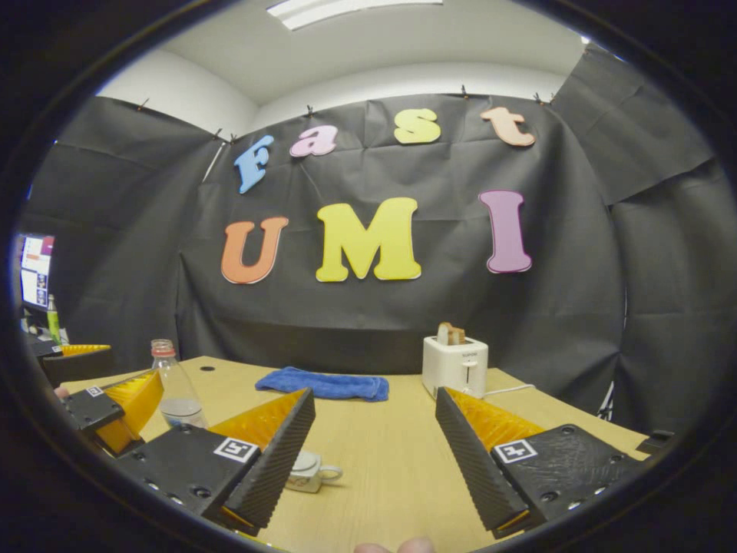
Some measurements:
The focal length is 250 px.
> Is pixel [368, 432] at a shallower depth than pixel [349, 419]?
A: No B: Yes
B
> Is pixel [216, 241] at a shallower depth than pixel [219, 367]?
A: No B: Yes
A
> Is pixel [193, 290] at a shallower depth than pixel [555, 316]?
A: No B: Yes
A
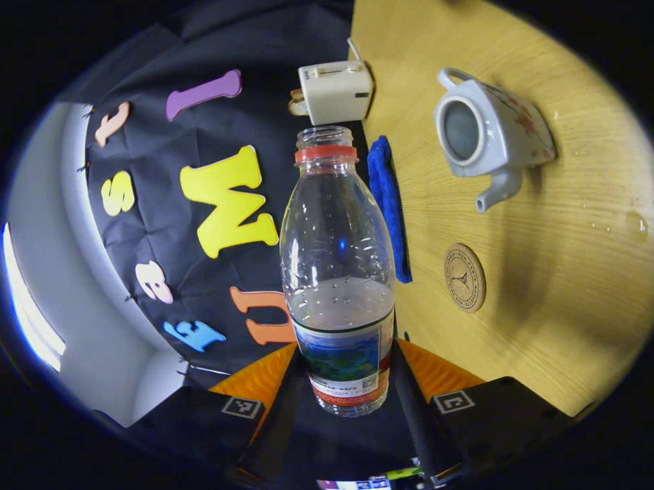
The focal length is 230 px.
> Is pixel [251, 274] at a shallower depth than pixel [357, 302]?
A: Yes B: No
B
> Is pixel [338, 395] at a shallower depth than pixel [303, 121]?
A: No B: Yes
B
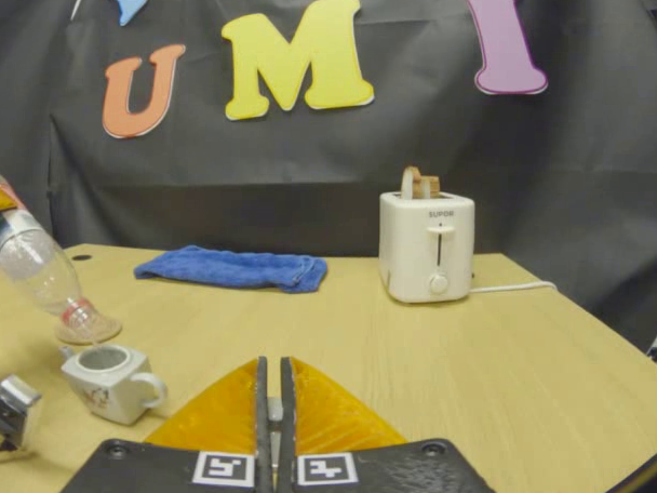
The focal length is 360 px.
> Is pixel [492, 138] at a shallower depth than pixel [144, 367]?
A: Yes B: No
B
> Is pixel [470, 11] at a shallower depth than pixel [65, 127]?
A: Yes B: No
A
